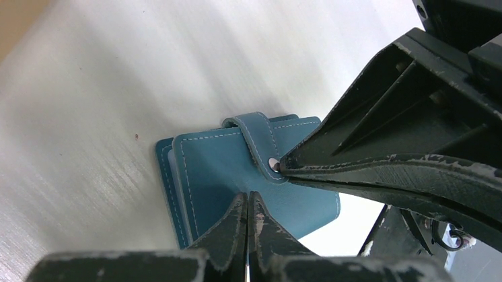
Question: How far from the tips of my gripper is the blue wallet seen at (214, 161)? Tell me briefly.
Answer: 0.026 m away.

